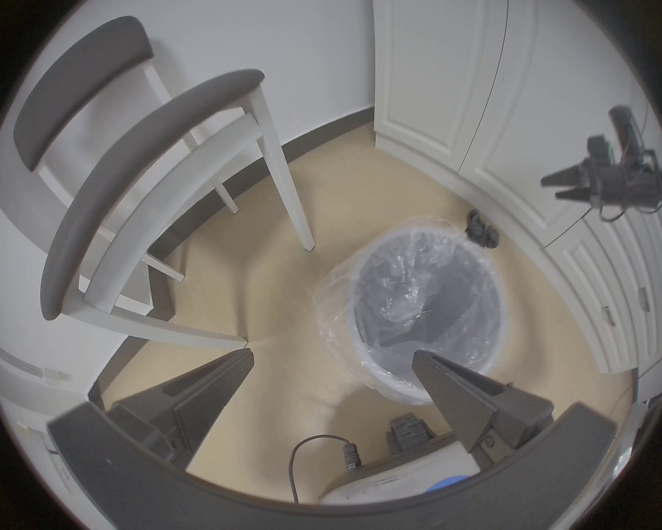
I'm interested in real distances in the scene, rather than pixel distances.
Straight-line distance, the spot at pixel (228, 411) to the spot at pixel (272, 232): fifty-six centimetres.
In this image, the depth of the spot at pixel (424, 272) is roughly twenty-seven centimetres.
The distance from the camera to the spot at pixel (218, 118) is forty-three centimetres.
